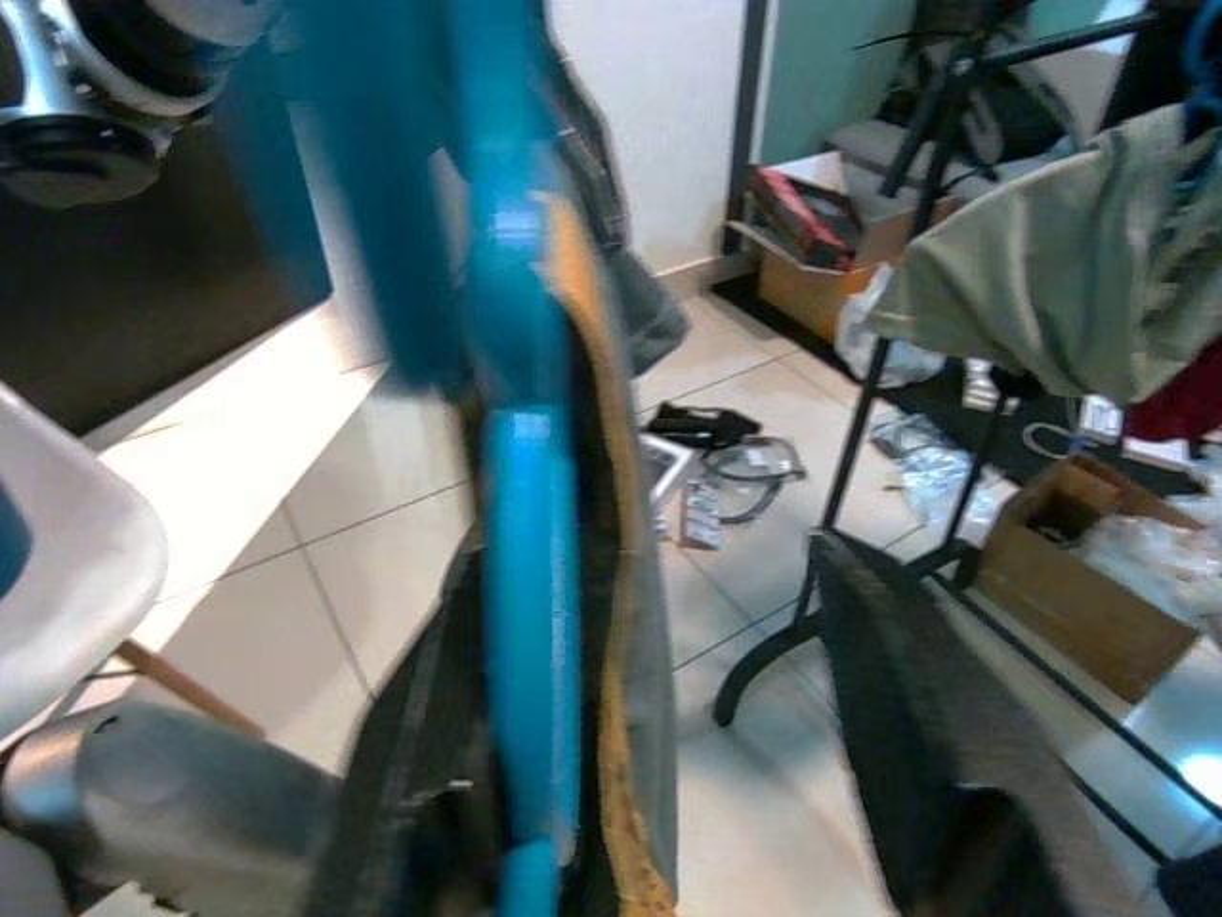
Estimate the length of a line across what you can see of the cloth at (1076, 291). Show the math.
True size ≈ 17.7 cm
Endpoints: (1018, 180), (1134, 400)
Size in pixels = sqrt((1134 - 1018)^2 + (400 - 180)^2) = 249 px
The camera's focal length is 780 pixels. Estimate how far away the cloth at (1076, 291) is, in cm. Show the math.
Depth = focal length * true size / size in pixels = 780 * 17.7 / 249 = 55.4 cm
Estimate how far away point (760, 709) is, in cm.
111.2
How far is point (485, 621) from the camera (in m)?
0.079
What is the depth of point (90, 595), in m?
0.861
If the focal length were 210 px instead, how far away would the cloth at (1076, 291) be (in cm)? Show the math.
Depth = focal length * true size / size in pixels = 210 * 17.7 / 249 = 14.9 cm
